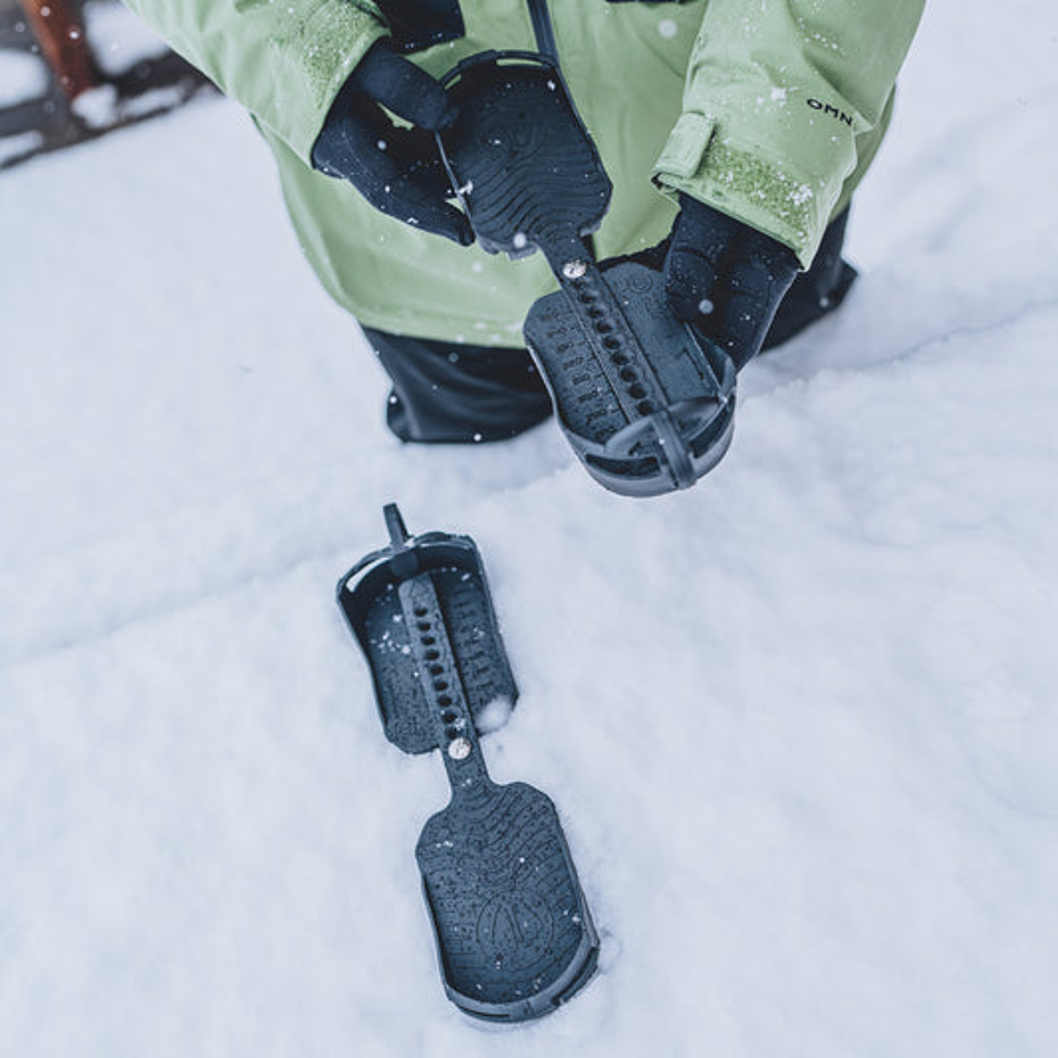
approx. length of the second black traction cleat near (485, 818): 33 centimeters
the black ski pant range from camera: 116 centimeters
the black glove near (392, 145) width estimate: 9 centimeters
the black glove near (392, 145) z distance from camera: 89 centimeters
